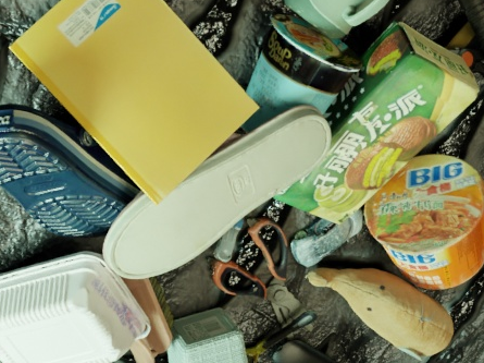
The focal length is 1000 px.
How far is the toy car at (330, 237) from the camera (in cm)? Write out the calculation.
Edges: (293, 256), (362, 213)
True span parallel to the image plane ≈ 10.2 cm
Span in the image = sqrt((362 - 293)^2 + (256 - 213)^2) = 81 px
Depth = focal length * true span / span in the image = 1000 * 10.2 / 81 = 125.9 cm
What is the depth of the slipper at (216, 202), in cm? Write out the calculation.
Edges: (104, 262), (330, 133)
True span parallel to the image plane ≈ 27.1 cm
Span in the image = sqrt((330 - 104)^2 + (262 - 133)^2) = 260 px
Depth = focal length * true span / span in the image = 1000 * 27.1 / 260 = 104.2 cm
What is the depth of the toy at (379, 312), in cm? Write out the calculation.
Edges: (318, 268), (444, 348)
True span parallel to the image plane ≈ 19.3 cm
Span in the image = sqrt((444 - 318)^2 + (348 - 268)^2) = 149 px
Depth = focal length * true span / span in the image = 1000 * 19.3 / 149 = 129.5 cm
